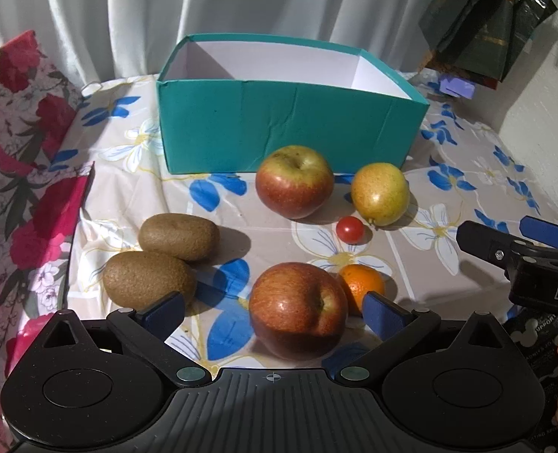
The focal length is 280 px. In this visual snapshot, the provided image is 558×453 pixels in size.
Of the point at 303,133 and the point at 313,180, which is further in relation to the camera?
the point at 303,133

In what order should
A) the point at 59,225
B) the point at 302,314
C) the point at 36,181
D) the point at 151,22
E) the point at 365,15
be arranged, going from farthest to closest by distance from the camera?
the point at 365,15
the point at 151,22
the point at 36,181
the point at 59,225
the point at 302,314

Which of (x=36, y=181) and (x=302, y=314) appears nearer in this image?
(x=302, y=314)

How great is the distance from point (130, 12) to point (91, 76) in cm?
16.5

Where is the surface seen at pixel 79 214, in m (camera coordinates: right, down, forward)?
(-0.205, -0.012, 0.233)

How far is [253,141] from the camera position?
0.270 m

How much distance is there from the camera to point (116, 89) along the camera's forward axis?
418 millimetres

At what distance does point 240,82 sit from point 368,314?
0.205 m

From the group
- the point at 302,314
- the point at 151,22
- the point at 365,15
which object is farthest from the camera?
the point at 365,15

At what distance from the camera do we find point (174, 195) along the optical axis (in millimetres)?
269

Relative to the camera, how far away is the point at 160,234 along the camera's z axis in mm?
197

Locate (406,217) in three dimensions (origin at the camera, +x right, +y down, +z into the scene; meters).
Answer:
(0.147, -0.011, 0.297)

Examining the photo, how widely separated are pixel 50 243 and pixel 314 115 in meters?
0.295

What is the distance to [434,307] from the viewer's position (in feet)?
0.752

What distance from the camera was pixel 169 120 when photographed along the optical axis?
0.235 meters

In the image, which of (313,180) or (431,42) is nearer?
(313,180)

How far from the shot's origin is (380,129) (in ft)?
0.914

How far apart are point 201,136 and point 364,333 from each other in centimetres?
23.2

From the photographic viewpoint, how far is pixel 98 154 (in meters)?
0.295

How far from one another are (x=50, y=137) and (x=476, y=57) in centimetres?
75.3

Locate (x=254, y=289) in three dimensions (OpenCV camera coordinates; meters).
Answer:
(-0.016, 0.041, 0.179)

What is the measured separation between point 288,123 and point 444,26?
1.460ft

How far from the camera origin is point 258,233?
0.838 feet
